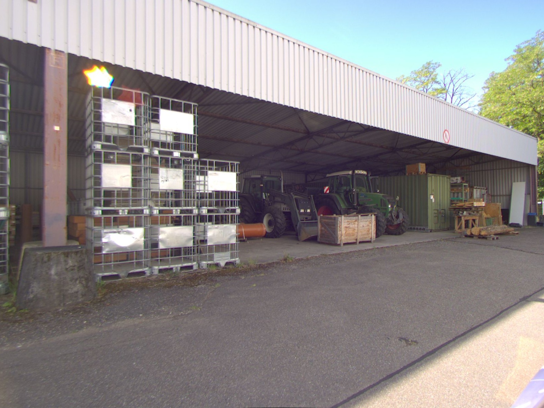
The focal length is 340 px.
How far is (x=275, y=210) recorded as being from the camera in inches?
539

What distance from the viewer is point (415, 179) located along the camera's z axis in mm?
17247

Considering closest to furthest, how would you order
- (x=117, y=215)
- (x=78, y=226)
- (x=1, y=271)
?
(x=1, y=271), (x=78, y=226), (x=117, y=215)

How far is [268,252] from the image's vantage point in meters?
9.60

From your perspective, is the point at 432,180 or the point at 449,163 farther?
the point at 449,163

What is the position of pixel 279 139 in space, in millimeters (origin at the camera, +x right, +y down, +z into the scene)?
(423, -3423, 18535)

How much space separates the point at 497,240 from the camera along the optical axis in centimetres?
1269

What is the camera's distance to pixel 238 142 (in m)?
18.6

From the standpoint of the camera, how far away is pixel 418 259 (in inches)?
335

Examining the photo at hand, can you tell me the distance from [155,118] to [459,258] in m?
7.93

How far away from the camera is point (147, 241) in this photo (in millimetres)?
7805

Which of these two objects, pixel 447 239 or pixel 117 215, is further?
pixel 447 239

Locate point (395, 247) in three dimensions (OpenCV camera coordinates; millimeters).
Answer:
(4038, 1355, 10872)

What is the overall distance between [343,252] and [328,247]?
3.57 feet

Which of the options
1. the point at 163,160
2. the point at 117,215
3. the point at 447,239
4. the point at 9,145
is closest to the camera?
the point at 9,145

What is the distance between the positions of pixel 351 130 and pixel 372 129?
3.62 feet

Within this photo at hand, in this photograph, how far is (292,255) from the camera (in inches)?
355

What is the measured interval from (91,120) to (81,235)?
2.49m

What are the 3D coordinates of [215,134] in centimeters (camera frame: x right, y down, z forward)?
(-282, -334, 1687)

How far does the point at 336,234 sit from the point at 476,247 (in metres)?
4.58

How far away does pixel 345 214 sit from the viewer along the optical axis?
41.6 ft

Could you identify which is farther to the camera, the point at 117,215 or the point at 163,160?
the point at 163,160

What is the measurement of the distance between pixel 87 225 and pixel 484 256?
9674 millimetres
